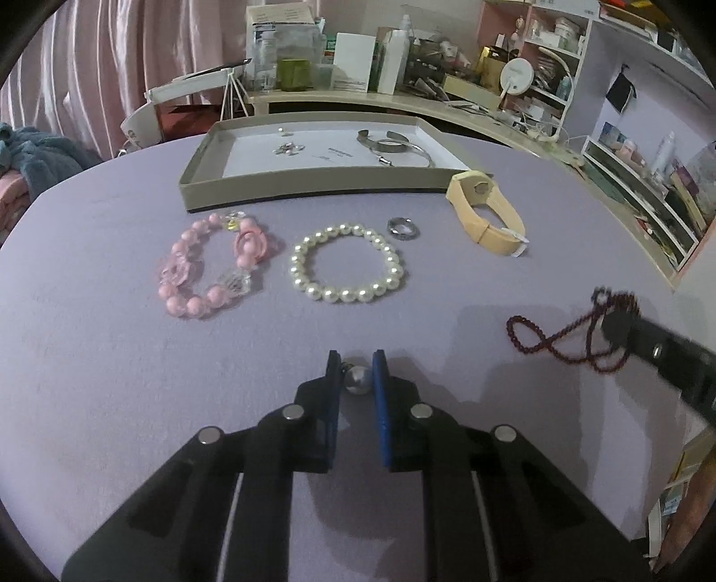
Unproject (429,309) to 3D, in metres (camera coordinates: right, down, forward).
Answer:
(0.043, 0.010, 0.159)

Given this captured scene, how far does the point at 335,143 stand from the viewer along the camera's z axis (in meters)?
0.301

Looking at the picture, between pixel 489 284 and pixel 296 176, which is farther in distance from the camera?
pixel 296 176

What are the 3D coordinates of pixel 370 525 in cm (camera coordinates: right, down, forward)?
(0.6, 9.7, 8.4)

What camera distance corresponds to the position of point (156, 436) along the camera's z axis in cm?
9.1

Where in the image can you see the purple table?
(112, 366)

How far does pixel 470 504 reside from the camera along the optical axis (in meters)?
0.041

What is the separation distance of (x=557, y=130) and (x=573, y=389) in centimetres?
93.1

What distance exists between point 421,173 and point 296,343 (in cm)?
18.1

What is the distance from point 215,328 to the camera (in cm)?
13.4

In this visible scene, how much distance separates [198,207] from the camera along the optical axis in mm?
197

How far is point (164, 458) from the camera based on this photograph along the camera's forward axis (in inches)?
3.38

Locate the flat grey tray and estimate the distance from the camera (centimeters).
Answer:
(309,185), 20.9 centimeters

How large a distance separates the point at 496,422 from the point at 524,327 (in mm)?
72

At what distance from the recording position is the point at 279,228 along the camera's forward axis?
7.45 inches

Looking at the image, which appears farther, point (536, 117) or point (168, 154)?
point (536, 117)

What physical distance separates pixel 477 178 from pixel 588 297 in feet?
0.500

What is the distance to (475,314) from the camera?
0.160 metres

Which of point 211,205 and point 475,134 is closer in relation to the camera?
point 211,205
